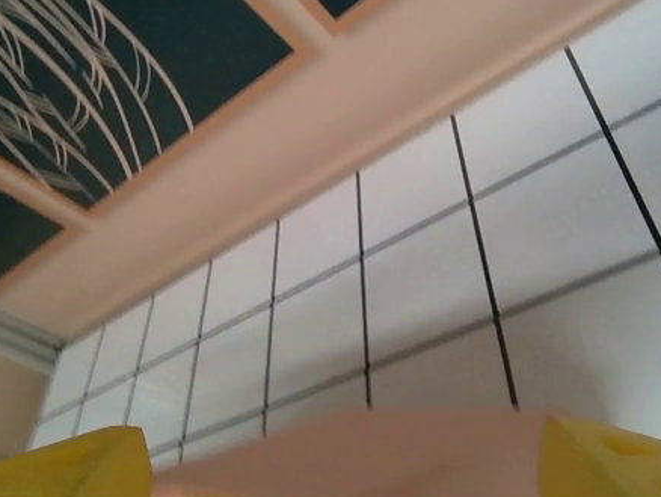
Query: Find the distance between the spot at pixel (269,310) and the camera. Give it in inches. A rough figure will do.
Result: ~21 inches
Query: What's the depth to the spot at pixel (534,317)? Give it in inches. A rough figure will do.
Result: ~14 inches
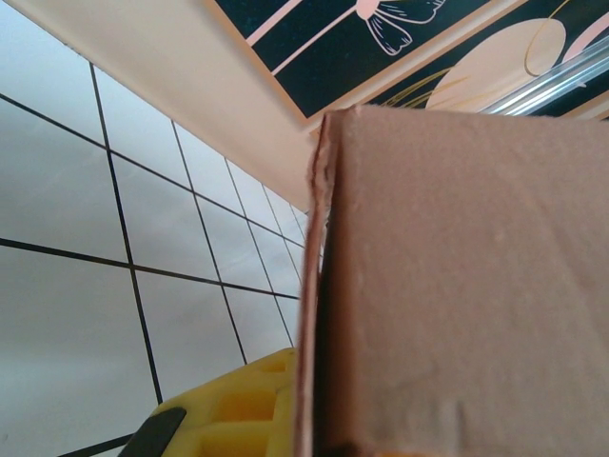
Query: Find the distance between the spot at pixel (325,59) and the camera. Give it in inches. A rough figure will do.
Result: ~18 inches
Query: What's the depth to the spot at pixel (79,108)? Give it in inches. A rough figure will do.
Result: ~11 inches
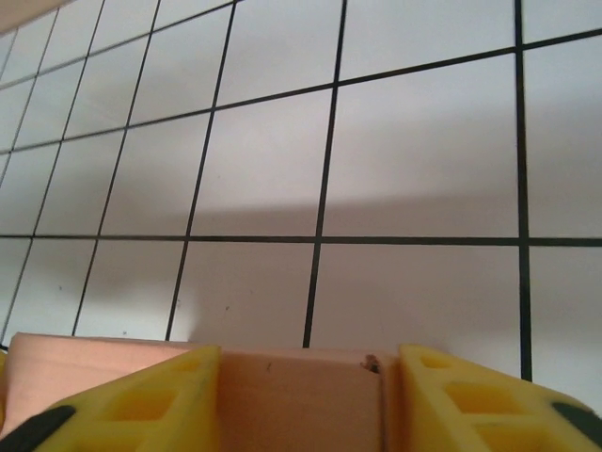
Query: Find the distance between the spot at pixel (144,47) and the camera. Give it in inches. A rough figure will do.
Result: ~14 inches
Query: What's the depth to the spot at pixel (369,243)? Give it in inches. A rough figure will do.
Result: ~8 inches
